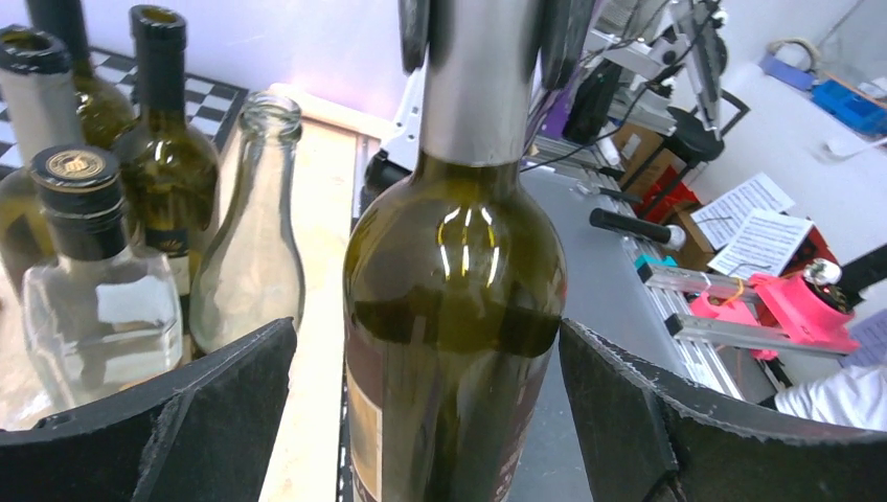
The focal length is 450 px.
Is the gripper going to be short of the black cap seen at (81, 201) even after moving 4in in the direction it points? No.
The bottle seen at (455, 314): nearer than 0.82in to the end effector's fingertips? No.
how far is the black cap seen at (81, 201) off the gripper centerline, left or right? Left 5.8in.
